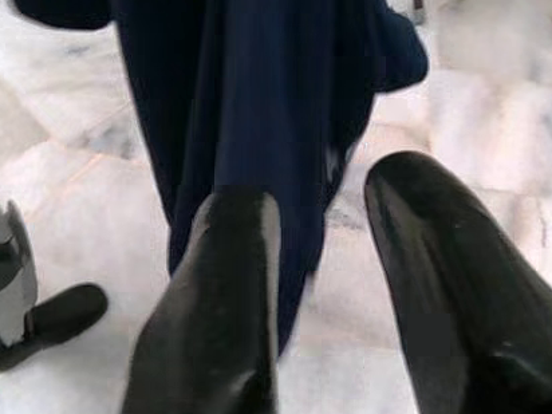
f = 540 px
Give the depth of the spot at pixel (2, 362) relative to the camera. Use mm. Format: JSON
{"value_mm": 739}

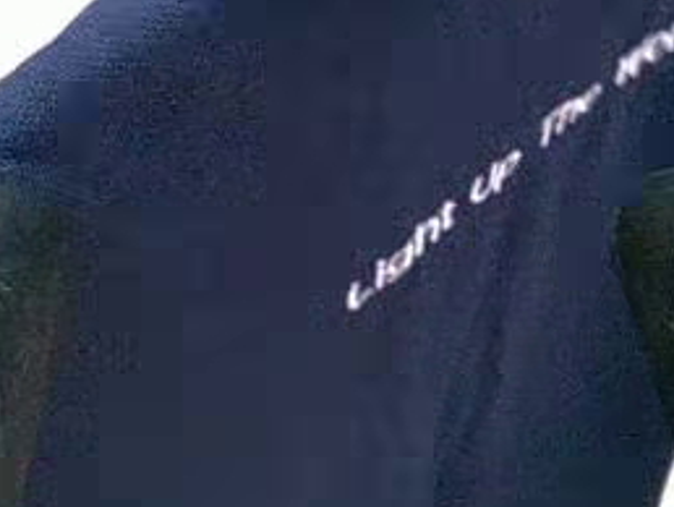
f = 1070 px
Give the depth of the spot at pixel (500, 168) relative to the camera. Use mm. Format: JSON
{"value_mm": 198}

